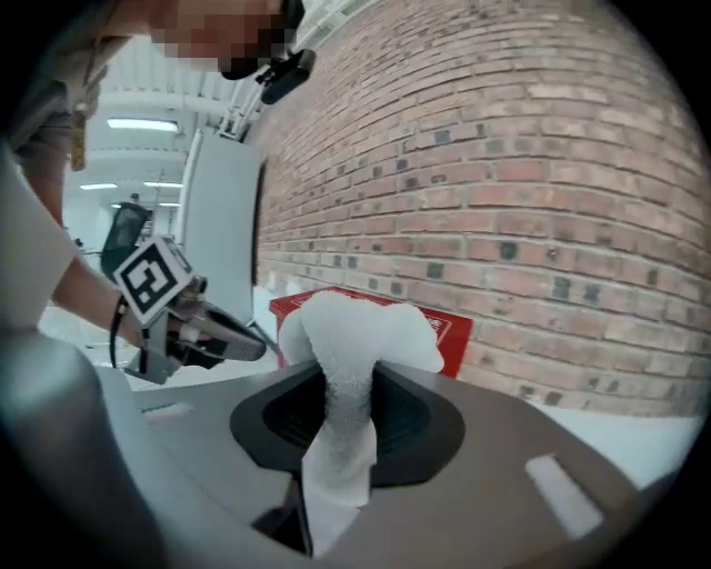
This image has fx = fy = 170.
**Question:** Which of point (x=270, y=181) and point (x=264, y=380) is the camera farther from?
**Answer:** point (x=270, y=181)

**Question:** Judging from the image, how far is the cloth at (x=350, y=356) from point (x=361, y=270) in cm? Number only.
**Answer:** 46.9

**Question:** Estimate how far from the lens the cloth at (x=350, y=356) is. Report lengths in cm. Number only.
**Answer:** 8.3

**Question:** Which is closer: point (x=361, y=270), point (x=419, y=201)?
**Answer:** point (x=419, y=201)

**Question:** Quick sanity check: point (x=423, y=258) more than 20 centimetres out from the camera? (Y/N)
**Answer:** Y.

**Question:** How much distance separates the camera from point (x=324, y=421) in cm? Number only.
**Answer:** 8.8

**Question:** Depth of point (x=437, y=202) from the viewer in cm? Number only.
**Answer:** 36.8

